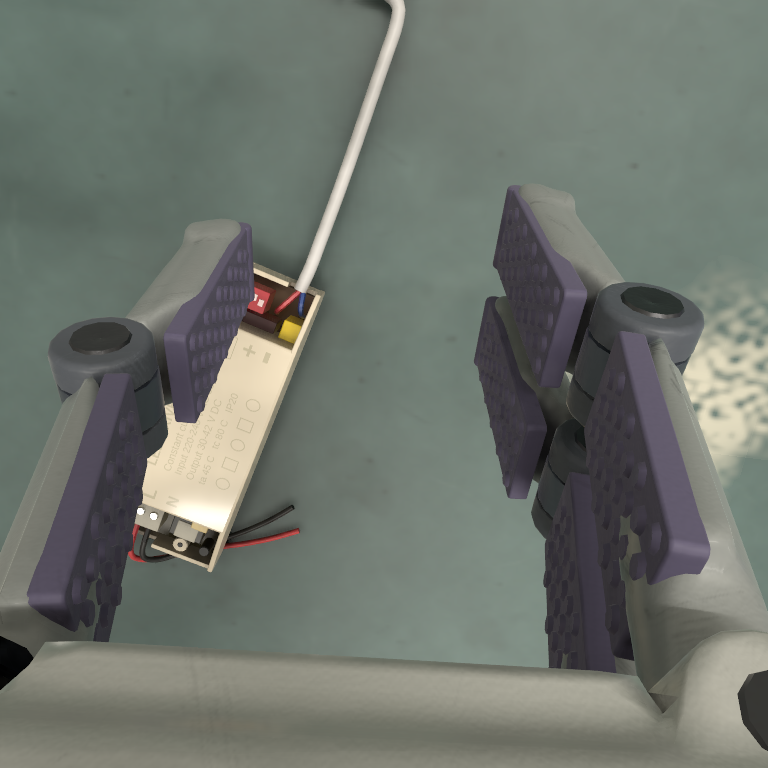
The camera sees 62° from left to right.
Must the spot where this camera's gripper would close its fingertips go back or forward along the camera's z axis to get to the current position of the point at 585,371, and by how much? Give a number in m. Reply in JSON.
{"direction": "back", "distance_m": 0.035}

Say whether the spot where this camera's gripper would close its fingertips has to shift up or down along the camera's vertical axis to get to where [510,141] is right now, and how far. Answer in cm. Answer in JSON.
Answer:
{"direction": "up", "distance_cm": 6.6}

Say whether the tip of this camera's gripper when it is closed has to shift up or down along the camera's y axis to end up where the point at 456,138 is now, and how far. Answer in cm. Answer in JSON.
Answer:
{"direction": "up", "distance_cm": 6.7}

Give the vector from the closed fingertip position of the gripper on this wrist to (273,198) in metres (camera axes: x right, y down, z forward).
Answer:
(-0.035, -0.048, 0.089)

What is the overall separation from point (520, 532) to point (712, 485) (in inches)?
7.80

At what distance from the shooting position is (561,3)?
0.20m

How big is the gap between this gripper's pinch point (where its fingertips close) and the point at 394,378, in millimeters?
107

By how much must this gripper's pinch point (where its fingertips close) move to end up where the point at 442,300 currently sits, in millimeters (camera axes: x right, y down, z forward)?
(24, -14, 98)

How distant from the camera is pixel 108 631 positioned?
0.08m

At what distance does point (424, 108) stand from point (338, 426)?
116mm

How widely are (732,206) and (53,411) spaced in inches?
10.09

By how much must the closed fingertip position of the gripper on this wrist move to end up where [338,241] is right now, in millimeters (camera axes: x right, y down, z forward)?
(-13, -34, 93)

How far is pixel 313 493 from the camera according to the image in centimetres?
24.6

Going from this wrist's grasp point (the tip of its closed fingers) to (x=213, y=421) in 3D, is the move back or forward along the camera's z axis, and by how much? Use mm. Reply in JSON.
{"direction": "forward", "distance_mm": 83}

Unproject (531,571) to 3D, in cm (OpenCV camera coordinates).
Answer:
(6.0, 7.6, 25.6)

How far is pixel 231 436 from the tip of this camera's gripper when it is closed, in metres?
0.10

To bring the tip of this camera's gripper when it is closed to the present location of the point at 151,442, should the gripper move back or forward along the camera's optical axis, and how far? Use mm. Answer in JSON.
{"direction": "back", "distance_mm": 28}

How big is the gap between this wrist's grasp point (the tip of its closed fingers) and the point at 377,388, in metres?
0.11

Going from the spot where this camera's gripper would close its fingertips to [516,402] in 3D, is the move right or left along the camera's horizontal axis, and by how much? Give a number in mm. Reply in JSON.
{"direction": "right", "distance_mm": 27}

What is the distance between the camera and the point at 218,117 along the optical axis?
0.21m
